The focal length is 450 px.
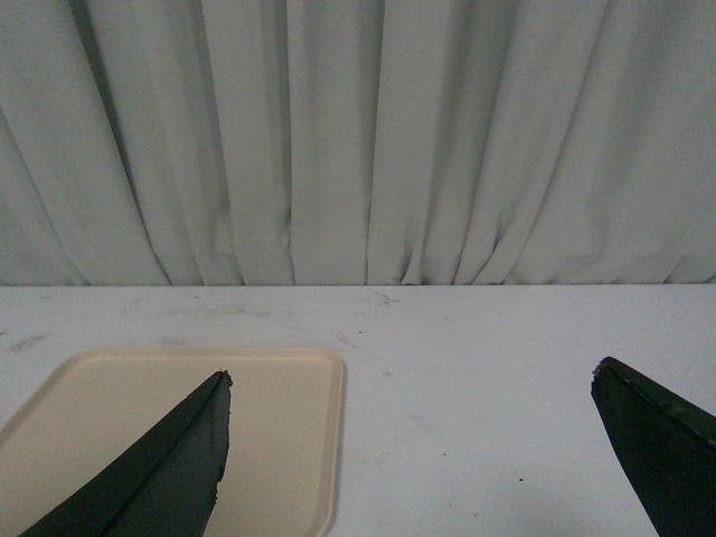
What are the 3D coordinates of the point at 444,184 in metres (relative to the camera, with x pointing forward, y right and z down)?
(0.528, 0.102, -0.107)

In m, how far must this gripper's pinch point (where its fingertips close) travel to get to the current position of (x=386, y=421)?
0.343

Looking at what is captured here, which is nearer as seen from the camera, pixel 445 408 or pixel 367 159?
pixel 445 408

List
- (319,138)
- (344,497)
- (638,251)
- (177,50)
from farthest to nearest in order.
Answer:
(638,251) > (319,138) > (177,50) > (344,497)

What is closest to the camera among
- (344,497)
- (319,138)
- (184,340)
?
(344,497)

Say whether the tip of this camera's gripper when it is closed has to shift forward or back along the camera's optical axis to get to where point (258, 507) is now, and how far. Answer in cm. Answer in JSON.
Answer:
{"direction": "forward", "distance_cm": 24.5}

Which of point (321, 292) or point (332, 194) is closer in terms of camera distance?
point (332, 194)

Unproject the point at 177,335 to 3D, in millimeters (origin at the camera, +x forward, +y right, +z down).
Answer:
(538, -219, 74)

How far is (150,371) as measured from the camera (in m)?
0.482

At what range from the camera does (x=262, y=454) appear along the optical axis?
1.273 feet

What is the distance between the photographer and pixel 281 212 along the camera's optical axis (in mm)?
544

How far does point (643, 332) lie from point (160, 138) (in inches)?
24.09

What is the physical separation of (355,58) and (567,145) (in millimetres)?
253

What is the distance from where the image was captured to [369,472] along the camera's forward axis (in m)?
0.374

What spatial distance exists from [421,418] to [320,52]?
37.2cm

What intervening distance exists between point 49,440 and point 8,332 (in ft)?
0.715

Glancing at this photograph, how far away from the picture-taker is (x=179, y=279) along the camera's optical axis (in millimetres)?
622

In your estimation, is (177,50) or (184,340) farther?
(184,340)

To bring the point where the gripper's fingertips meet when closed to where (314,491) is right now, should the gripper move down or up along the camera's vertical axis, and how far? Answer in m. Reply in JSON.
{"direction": "down", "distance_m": 0.153}

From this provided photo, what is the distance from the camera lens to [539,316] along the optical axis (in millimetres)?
569

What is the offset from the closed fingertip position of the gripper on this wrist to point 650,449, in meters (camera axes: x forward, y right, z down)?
(-0.018, 0.046, 0.010)

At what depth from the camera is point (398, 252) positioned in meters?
0.583

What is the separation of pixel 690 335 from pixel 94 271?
2.527 ft

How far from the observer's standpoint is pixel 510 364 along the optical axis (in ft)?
1.610

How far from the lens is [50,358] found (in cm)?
50.0

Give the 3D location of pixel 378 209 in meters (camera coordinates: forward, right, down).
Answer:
(0.539, 0.024, -0.077)

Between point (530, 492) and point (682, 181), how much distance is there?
1.332ft
